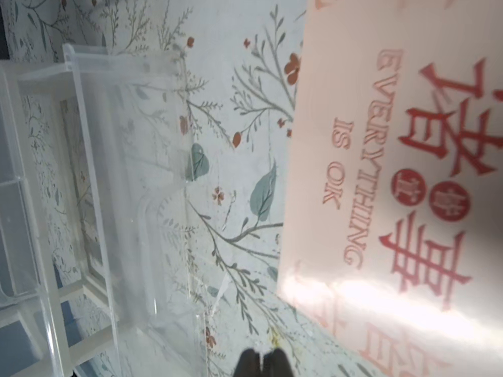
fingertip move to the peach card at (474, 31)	right: 5.8 cm, up: 7.9 cm, forward: 4.0 cm
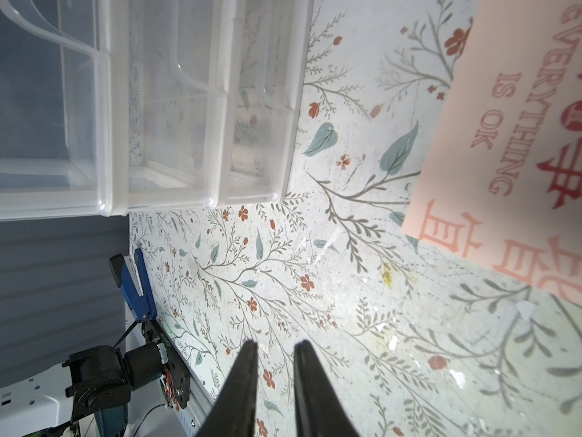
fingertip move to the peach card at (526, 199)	right: 11.8 cm, up: 4.2 cm, forward: 4.7 cm
